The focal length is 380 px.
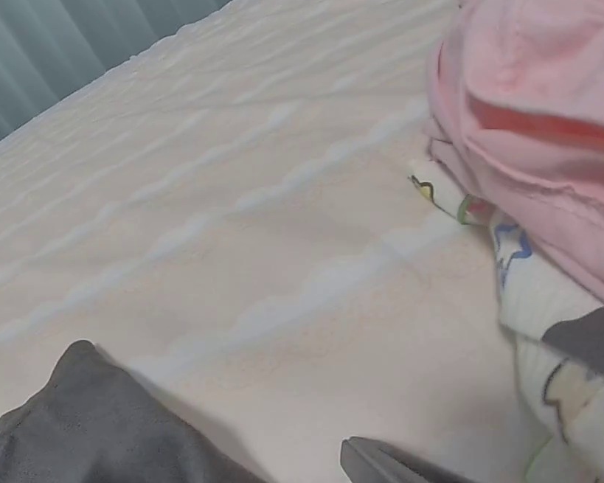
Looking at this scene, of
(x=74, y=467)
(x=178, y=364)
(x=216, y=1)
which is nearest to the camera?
(x=74, y=467)

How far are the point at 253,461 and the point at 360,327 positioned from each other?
0.056m

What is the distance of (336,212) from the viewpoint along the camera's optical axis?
180 mm

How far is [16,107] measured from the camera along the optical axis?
951 mm

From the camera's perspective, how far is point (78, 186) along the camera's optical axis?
0.300m

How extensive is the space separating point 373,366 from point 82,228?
0.217 meters

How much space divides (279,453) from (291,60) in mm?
341

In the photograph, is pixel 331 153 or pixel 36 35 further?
pixel 36 35

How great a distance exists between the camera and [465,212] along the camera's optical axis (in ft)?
0.505

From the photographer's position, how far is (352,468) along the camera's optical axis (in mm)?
93

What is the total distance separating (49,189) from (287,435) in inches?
13.40

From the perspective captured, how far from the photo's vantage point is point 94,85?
70.4 centimetres

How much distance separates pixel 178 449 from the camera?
9.7cm

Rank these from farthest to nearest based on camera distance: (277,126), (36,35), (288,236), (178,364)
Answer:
(36,35)
(277,126)
(288,236)
(178,364)

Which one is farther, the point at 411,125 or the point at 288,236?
the point at 411,125

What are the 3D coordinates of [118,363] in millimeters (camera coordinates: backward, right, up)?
(-142, -74, -52)

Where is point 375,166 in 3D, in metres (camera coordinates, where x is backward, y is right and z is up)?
(-0.197, 0.037, 0.037)

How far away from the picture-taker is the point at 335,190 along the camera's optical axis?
191 mm

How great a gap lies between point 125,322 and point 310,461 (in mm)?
105

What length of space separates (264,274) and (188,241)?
5.5 cm

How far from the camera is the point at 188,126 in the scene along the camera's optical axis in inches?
12.24

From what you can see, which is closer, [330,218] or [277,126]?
[330,218]

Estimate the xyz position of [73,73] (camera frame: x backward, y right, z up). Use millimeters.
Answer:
(-990, -674, 549)
